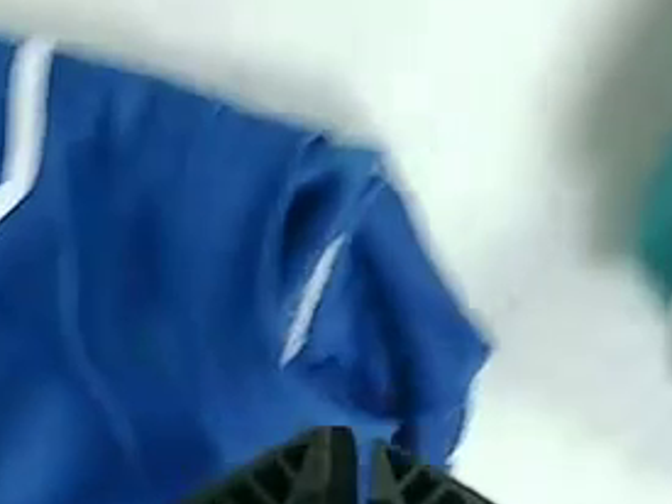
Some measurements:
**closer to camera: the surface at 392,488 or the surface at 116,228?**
the surface at 392,488

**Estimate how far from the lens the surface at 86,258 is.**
about 0.23 meters

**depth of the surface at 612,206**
about 0.23 meters

